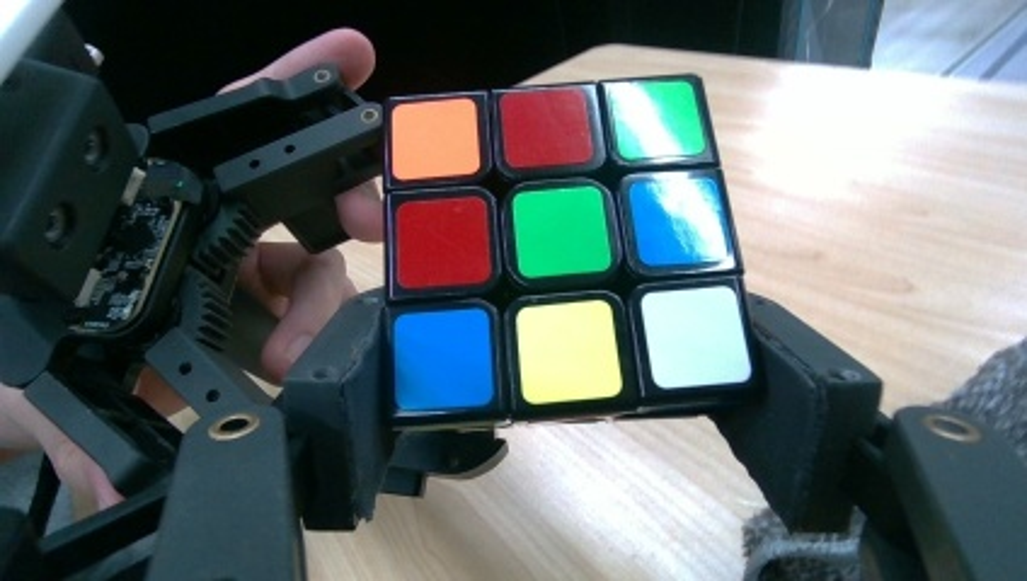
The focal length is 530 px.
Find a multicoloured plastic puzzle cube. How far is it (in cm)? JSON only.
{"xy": [563, 243], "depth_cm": 8.4}
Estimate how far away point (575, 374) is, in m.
0.078
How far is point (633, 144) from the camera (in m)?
0.089
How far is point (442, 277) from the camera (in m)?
0.083
